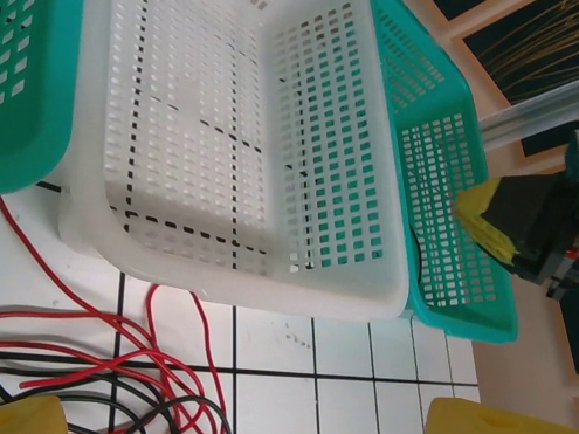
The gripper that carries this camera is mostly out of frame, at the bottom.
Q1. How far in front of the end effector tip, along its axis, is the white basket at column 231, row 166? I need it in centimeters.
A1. 31.3 centimeters

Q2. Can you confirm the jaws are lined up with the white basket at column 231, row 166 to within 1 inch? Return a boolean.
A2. false

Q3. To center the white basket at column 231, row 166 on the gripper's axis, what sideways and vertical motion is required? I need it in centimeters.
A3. left by 0.9 centimeters and down by 3.8 centimeters

